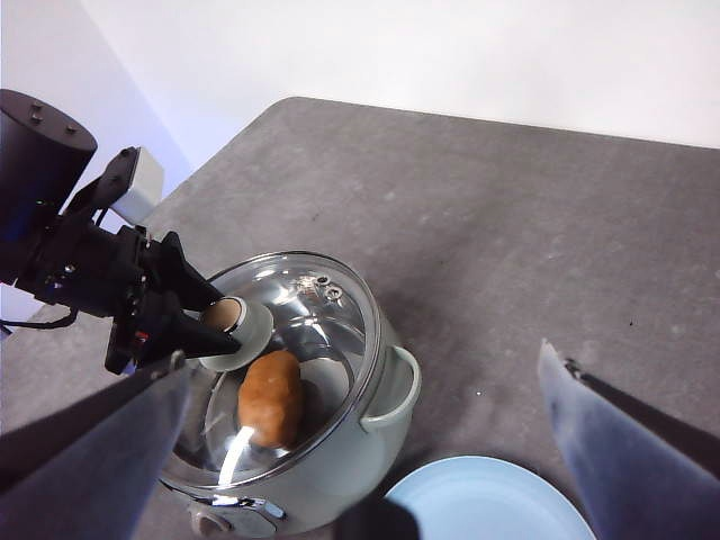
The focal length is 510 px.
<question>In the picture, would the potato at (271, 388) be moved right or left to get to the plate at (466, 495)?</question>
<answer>right</answer>
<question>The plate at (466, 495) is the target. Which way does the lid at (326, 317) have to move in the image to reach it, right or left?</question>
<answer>right</answer>
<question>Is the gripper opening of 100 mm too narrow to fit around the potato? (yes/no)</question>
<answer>no</answer>
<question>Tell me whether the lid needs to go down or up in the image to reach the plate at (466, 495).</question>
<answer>down</answer>
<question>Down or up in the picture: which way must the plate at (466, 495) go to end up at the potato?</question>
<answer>up</answer>
